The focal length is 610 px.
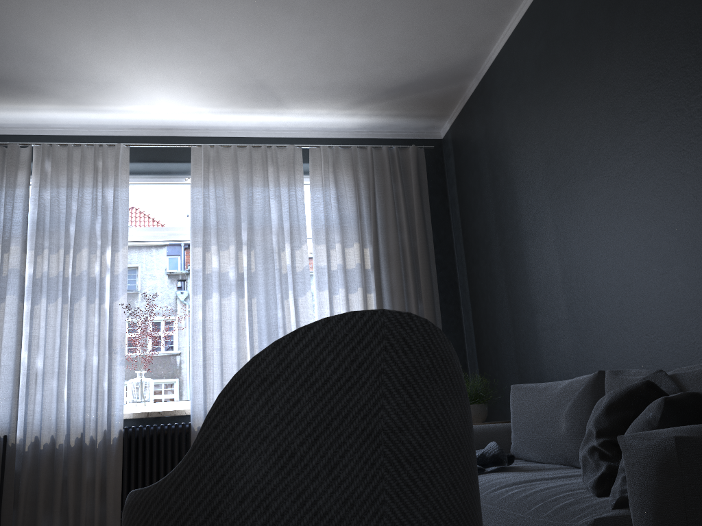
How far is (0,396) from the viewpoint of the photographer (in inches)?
157

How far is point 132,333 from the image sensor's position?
4557 mm

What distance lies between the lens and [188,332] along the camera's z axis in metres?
4.62

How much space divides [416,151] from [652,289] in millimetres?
2611

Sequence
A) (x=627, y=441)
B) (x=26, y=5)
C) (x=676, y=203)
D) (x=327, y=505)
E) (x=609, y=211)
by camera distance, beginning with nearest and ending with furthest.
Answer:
(x=327, y=505)
(x=627, y=441)
(x=676, y=203)
(x=609, y=211)
(x=26, y=5)

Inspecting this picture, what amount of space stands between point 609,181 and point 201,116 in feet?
9.99

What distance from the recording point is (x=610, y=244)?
283cm

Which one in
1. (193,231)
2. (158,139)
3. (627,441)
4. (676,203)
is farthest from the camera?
(158,139)

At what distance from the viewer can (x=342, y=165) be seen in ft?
15.6

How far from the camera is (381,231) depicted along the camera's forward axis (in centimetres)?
467

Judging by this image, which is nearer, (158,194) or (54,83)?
(54,83)

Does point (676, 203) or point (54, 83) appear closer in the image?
point (676, 203)

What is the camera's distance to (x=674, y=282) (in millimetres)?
2414

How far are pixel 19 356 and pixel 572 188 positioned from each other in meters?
3.58

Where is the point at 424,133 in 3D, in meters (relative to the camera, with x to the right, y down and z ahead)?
(0.62, -1.17, 5.11)

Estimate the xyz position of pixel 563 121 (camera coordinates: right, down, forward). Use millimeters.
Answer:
(1122, -798, 3205)

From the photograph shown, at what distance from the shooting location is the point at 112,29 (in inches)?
141

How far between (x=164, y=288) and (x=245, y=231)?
2.64 ft

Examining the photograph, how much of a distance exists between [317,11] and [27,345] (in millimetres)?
2853

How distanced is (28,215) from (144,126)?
3.56 ft

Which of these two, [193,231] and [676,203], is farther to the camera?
[193,231]

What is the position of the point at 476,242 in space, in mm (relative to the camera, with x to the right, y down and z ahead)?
(919, -225, 4467)

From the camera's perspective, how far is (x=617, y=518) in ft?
4.55
